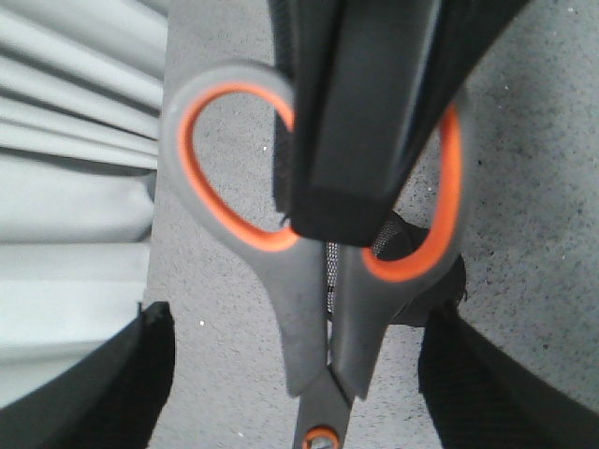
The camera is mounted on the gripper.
distance from camera to the spot at (x=517, y=323) (inches): 13.2
the spot at (x=184, y=44) depth estimate (inches): 27.0
the spot at (x=18, y=381) distance from lens (inches): 19.6
3D distance between the spot at (x=252, y=420) and the spot at (x=184, y=44) (inches): 20.5
measured distance the spot at (x=517, y=323) to the spot at (x=18, y=381) (inches): 19.6
